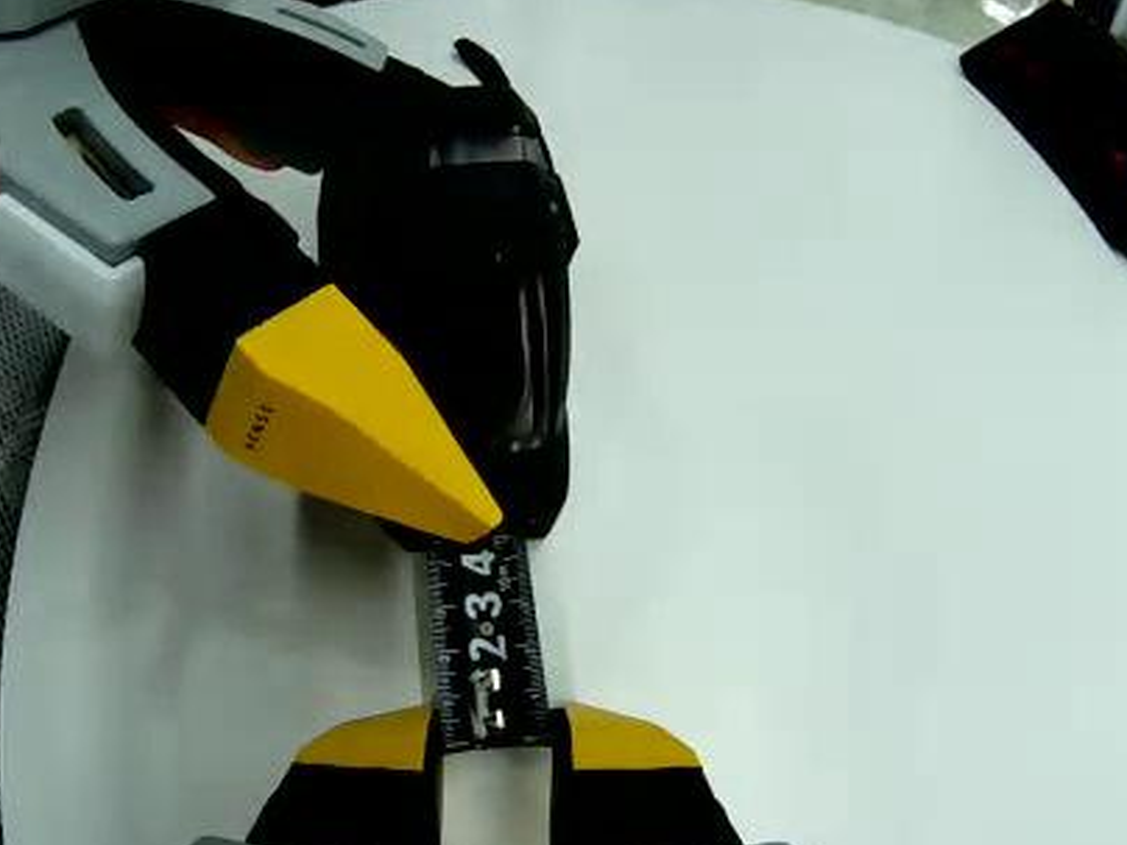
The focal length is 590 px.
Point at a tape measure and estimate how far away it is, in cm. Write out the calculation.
Pixel: (475, 584)
Edge pixels: (433, 646), (536, 637)
Apparent span = √((536 - 433)² + (646 - 637)²) = 103 px
Real span ≈ 2.1 cm
Depth = focal length · real span / apparent span = 590 · 2.1 / 103 = 12.0 cm
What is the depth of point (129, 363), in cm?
18.9
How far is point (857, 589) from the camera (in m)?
0.14
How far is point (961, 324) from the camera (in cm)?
17.9
